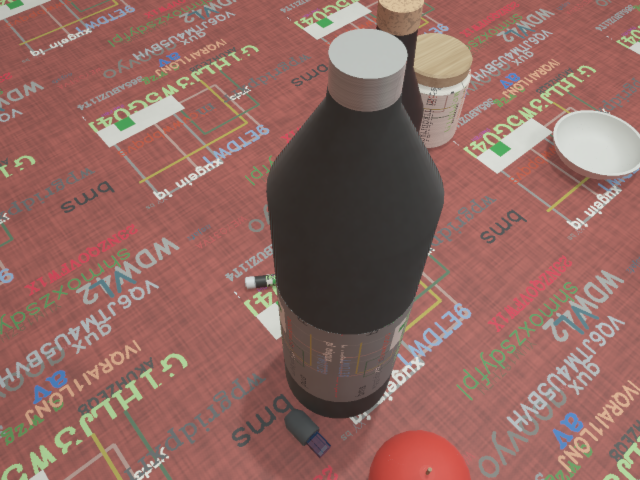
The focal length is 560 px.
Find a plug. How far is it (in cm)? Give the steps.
Pixel: (306, 431)
Edges: (289, 413), (325, 452)
Size in the image = sqrt((325 - 289)**2 + (452 - 413)**2) = 53 px
Actual size ~ 3.9 cm
Depth = focal length * actual size / size in the image = 560 * 3.9 / 53 = 41.2 cm
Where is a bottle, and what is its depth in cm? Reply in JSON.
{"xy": [351, 229], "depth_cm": 24.7}
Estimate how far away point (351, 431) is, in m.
0.440
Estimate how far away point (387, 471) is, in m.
0.370
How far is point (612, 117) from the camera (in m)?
0.606
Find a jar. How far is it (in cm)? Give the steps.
Pixel: (441, 84)
Edges: (443, 34), (443, 144)
Size in the image = 144 - 34 = 110 px
Actual size ~ 11.1 cm
Depth = focal length * actual size / size in the image = 560 * 11.1 / 110 = 56.5 cm
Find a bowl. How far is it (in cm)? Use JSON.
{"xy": [597, 144], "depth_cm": 61.4}
